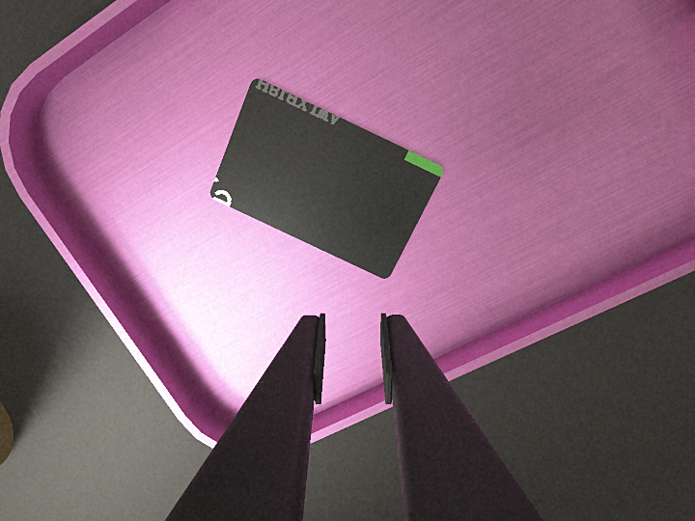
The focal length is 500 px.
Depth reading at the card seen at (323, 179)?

21.1 centimeters

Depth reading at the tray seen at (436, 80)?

19.7 centimeters

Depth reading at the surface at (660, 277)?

19.3 centimeters

